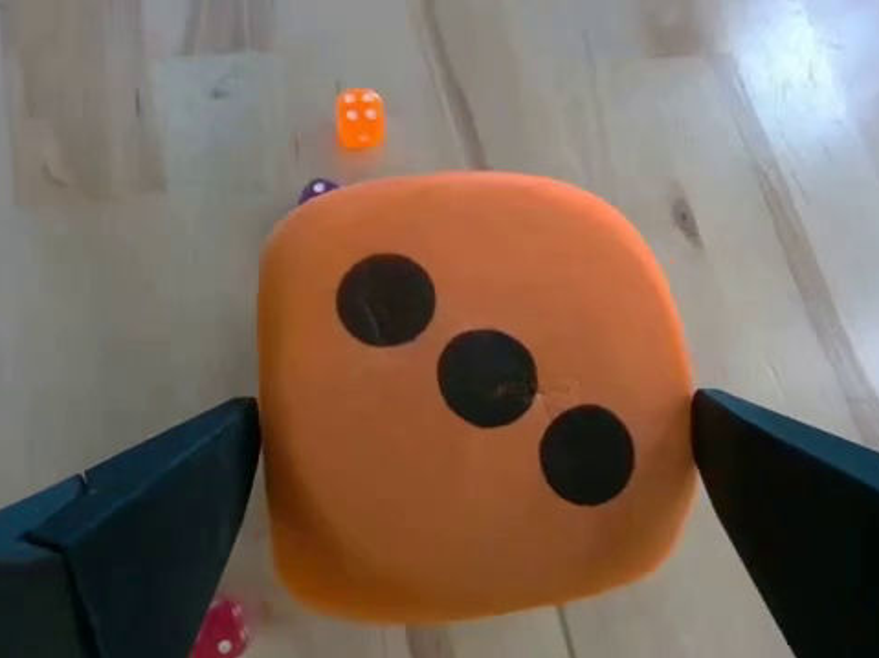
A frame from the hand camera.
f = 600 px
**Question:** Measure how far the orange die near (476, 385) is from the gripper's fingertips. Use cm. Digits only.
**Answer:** 1.2

